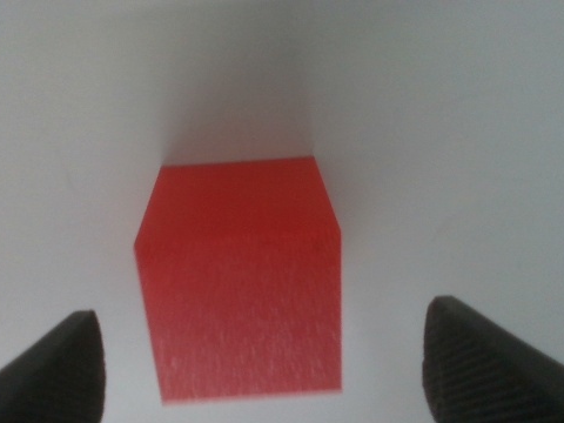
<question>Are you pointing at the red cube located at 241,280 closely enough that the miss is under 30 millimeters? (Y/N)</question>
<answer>Y</answer>
